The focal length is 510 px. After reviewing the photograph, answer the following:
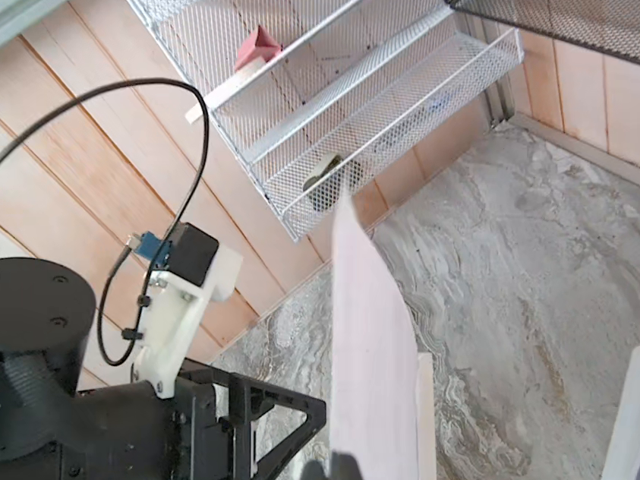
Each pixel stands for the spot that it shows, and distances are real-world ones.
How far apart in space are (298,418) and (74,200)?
13.47 inches

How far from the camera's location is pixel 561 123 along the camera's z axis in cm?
66.6

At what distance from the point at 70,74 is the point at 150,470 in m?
0.369

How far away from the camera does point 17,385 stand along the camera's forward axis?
0.679ft

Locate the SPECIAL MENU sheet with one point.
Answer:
(372, 347)

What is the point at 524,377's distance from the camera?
1.612ft

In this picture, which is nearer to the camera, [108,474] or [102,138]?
[108,474]

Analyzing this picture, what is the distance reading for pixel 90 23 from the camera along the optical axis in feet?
1.541

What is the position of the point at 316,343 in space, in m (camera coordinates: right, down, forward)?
(-0.004, 0.115, 0.634)

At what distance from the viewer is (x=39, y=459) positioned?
0.773 feet

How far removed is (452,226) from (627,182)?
202 millimetres

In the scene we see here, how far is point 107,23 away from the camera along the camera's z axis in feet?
1.558

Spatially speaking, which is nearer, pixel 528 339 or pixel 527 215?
pixel 528 339

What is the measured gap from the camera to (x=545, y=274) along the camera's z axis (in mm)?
542

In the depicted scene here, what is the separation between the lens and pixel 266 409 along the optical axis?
0.957 ft

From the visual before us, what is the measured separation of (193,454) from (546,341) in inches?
14.46

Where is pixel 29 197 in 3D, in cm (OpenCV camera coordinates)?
(-29.3, -4.3, 52.4)

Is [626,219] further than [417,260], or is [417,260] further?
[417,260]
